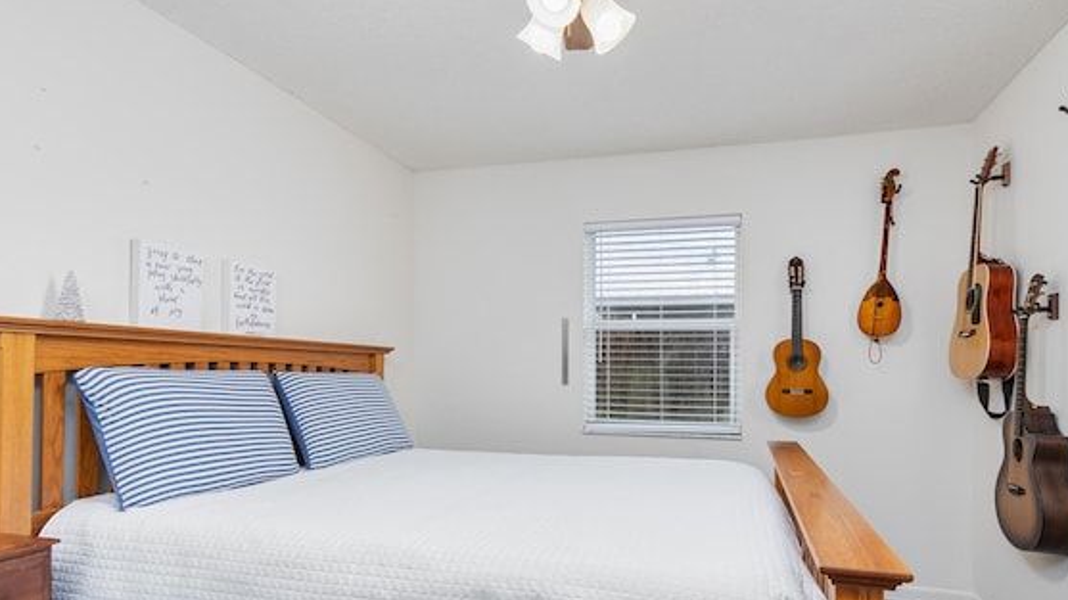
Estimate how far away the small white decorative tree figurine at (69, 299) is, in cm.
159.9
